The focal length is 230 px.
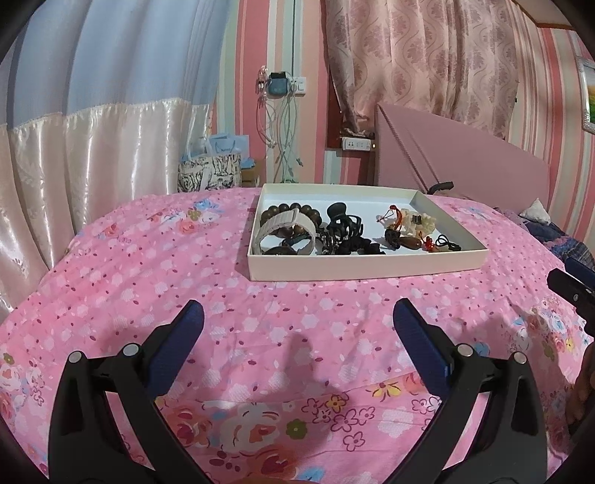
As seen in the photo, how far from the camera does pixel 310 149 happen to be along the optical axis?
1.067 meters

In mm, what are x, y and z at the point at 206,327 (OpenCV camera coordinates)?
(-80, 76, 184)

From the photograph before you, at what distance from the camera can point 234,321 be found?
0.637 feet

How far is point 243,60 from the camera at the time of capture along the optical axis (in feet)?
2.671

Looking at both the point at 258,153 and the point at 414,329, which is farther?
the point at 258,153

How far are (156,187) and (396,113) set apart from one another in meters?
1.059

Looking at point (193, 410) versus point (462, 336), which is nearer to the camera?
point (193, 410)

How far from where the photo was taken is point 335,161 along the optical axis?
1.106 meters

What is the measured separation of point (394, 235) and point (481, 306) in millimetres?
157

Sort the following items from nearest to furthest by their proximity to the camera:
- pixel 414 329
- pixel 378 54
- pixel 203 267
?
pixel 414 329 → pixel 203 267 → pixel 378 54

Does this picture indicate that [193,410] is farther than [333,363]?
No

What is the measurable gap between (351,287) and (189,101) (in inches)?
32.61

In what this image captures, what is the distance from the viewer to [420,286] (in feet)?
0.786

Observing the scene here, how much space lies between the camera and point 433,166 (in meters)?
1.009

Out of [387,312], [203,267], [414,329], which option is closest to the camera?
[414,329]

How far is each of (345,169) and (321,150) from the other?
15.9cm

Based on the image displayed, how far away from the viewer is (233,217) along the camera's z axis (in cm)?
37.0

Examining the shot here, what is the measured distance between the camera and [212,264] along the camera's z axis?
0.267m

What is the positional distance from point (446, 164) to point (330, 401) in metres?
1.290

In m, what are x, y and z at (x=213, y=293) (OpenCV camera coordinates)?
(-0.086, 0.053, 0.222)

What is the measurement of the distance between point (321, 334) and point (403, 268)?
0.418ft

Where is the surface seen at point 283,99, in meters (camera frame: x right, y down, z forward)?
(-0.065, -0.663, 0.933)

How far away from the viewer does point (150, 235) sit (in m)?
0.294
